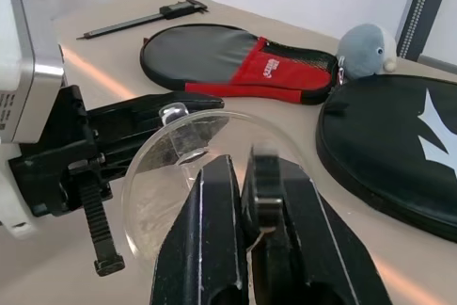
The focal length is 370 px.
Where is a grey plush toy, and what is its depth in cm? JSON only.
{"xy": [367, 47], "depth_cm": 44.5}
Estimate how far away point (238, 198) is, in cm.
7.6
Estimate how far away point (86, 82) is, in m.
0.501
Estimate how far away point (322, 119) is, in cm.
39.7
